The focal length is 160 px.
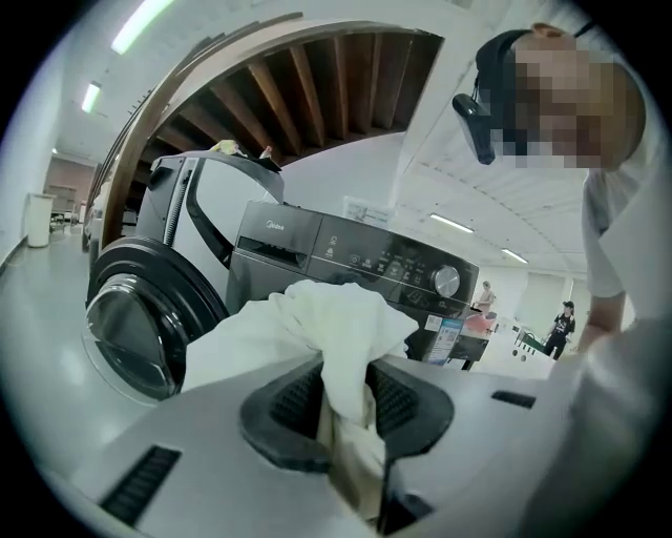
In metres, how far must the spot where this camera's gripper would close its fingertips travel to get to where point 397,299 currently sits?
0.229

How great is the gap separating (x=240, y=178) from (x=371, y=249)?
1.866 ft

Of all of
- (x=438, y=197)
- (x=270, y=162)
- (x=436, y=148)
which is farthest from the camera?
(x=438, y=197)

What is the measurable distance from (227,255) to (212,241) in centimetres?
7.9

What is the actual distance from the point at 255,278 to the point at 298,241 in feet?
0.445

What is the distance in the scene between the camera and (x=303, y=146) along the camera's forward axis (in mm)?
1596

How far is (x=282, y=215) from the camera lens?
0.328 meters

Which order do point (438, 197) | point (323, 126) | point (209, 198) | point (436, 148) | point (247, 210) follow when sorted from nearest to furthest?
1. point (247, 210)
2. point (209, 198)
3. point (323, 126)
4. point (436, 148)
5. point (438, 197)

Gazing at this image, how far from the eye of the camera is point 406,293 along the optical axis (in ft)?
1.011

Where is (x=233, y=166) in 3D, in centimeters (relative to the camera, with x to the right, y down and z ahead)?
(-40.2, -40.2, 47.4)

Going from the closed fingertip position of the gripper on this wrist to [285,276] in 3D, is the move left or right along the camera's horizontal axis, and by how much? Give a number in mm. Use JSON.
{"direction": "left", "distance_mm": 123}

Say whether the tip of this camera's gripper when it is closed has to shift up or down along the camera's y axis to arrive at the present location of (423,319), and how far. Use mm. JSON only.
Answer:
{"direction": "down", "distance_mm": 51}

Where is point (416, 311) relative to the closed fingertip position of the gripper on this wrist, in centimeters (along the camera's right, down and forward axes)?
(15.5, 3.1, 20.0)

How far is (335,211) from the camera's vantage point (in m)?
1.752

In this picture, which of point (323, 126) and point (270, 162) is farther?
point (323, 126)

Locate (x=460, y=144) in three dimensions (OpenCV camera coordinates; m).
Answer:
(1.589, -1.668, 1.425)

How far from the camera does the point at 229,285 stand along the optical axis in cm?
35.6

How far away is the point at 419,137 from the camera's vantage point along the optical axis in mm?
1382

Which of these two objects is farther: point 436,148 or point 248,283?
point 436,148

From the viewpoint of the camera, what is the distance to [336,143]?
1581 millimetres

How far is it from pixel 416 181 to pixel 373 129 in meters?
1.547

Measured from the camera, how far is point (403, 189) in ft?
10.335

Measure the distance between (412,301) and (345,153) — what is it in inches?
78.08

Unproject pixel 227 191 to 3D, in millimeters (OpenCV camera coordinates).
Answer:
(-418, -300, 485)

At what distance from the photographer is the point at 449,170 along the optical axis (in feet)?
6.734

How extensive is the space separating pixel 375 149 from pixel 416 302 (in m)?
2.056

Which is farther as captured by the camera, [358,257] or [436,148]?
[436,148]
